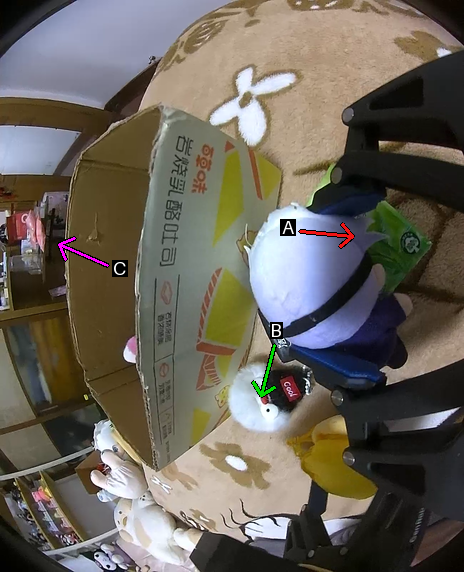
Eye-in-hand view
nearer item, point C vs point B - point B
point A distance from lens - 3.3 in
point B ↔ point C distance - 58.2 in
